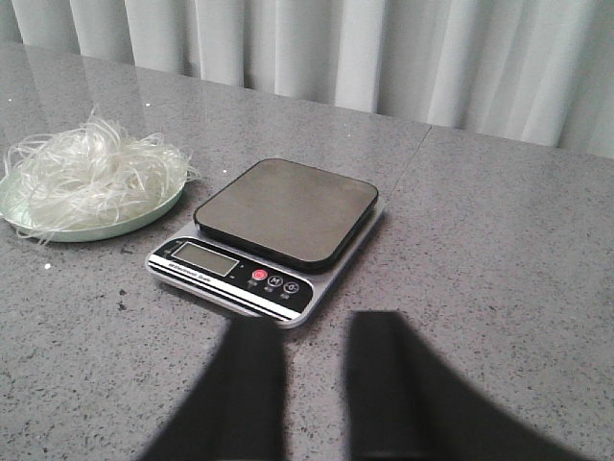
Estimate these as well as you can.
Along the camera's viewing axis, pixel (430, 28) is 68.1 centimeters out.
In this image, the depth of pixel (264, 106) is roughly 74.7 centimeters.
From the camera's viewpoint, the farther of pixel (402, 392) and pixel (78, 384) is pixel (78, 384).
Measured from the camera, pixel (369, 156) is 61.7 centimeters away.
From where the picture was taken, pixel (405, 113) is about 75.1 centimeters away.
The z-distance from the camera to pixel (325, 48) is 76.8 centimeters.
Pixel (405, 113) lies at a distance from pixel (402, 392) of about 71.2 centimeters.
